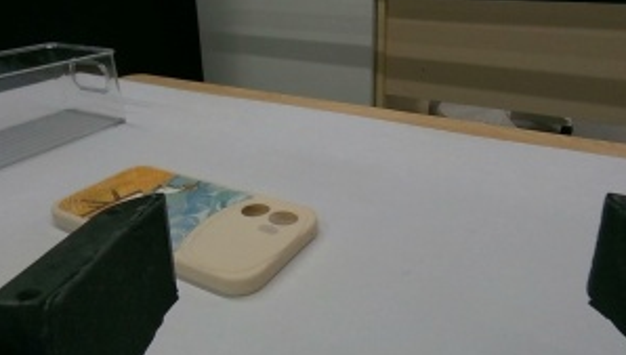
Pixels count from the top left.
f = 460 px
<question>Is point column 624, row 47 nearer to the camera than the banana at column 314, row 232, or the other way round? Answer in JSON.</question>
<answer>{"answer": null}</answer>
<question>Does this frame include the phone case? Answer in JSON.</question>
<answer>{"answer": true}</answer>
